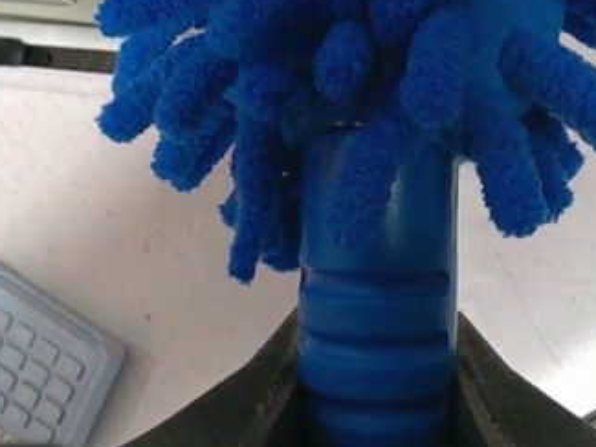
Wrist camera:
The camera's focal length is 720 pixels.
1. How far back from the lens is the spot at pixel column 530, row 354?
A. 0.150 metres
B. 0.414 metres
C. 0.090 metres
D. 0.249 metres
D
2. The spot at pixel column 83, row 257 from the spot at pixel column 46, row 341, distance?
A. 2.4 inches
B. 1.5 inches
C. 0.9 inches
B
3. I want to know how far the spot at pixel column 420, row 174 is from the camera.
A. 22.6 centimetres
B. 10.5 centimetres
B
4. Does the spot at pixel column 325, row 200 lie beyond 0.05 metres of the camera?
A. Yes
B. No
A
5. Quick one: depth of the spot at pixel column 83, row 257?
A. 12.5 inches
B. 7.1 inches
A
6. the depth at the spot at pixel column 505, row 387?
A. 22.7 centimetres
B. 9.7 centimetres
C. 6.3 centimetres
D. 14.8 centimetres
B
